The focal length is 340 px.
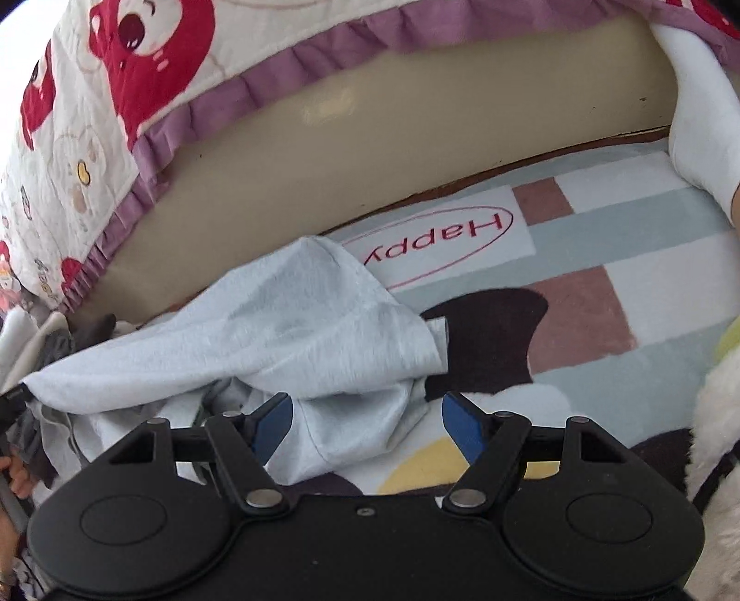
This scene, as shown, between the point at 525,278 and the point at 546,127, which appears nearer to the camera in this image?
the point at 525,278

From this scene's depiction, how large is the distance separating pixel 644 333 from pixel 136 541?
23.9 centimetres

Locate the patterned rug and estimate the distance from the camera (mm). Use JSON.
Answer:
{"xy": [648, 296], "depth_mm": 168}

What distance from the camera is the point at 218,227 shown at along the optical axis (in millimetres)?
426

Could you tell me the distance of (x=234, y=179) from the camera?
1.194 ft

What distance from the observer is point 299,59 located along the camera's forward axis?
24.7cm

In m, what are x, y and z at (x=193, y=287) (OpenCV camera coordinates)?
(-0.292, -0.058, 0.528)

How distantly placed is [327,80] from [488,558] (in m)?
0.355

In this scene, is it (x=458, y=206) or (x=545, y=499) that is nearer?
(x=545, y=499)

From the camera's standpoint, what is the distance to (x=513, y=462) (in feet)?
0.216

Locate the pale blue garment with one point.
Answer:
[278, 324]

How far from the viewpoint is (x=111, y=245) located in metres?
0.449

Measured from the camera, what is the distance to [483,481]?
0.195ft

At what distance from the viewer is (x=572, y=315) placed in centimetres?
19.3

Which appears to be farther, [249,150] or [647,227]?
[249,150]

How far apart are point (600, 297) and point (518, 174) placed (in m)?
0.176

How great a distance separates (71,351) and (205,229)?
13.66 inches

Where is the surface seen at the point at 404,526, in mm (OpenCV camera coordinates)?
(6, 33, 49)

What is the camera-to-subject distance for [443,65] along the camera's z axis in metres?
0.246
